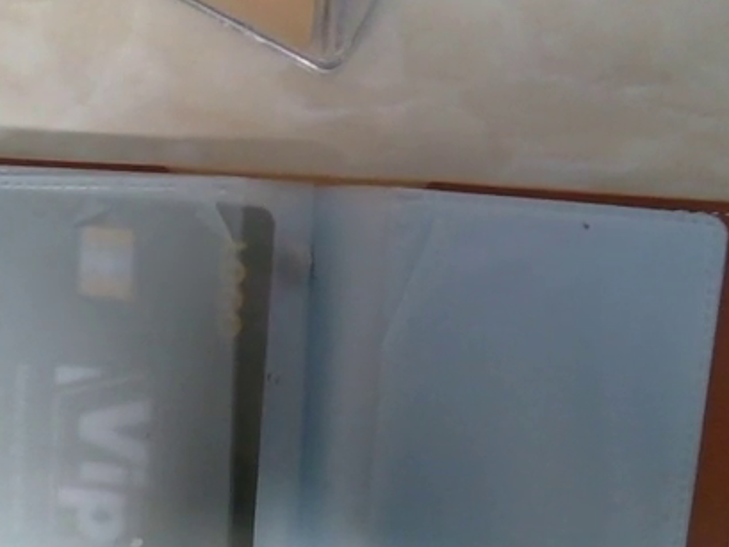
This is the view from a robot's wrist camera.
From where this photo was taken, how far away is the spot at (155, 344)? Roughly 11.0 centimeters.
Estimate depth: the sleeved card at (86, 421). About 11.0 centimeters from the camera.
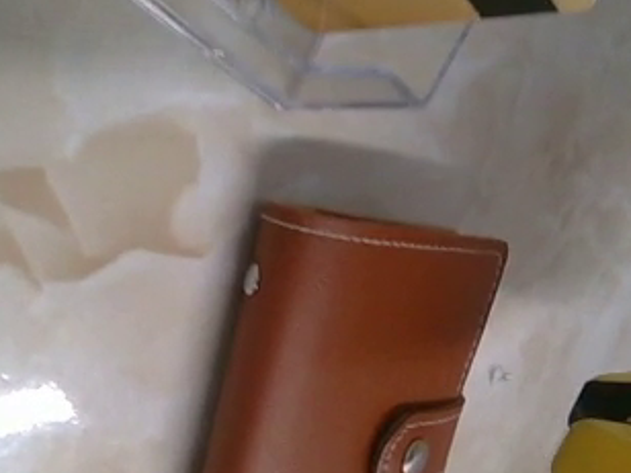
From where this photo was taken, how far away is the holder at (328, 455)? Roughly 17.0 centimeters.
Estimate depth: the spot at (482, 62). About 20.5 centimeters from the camera.
